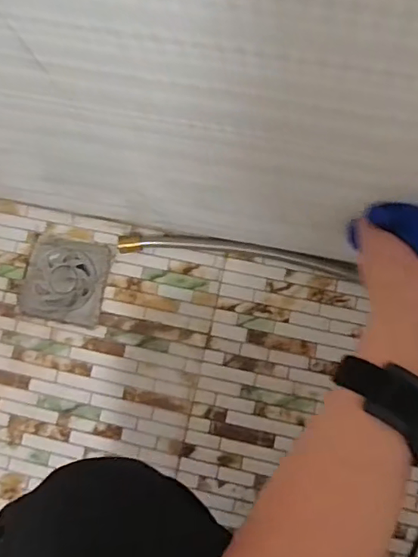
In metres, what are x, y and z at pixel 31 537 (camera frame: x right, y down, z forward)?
(-0.102, 0.151, 0.325)

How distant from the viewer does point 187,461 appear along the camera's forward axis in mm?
623

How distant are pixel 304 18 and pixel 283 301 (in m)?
0.437

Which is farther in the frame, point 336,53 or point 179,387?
point 179,387

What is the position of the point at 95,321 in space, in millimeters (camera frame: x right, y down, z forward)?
(-133, 53, 672)

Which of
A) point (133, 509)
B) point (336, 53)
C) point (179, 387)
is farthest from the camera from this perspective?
point (179, 387)

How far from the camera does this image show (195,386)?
0.637 metres

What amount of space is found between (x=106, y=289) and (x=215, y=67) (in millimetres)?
436

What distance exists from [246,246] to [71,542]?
396 mm

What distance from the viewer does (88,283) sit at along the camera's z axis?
0.682 m

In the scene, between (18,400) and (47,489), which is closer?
(47,489)

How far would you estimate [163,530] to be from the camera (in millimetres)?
340

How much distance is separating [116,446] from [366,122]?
1.562ft

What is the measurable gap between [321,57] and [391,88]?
0.038 meters

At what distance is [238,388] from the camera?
2.073 feet

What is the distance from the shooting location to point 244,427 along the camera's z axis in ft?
2.037

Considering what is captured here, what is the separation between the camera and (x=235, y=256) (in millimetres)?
653

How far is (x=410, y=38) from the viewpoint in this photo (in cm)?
22.1

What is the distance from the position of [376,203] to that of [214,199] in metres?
0.270

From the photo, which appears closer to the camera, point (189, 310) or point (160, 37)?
point (160, 37)

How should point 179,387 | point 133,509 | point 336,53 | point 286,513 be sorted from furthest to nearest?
point 179,387, point 133,509, point 286,513, point 336,53

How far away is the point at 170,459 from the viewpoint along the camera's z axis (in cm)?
62.4

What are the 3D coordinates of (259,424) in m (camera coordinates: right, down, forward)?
(0.059, 0.166, 0.618)
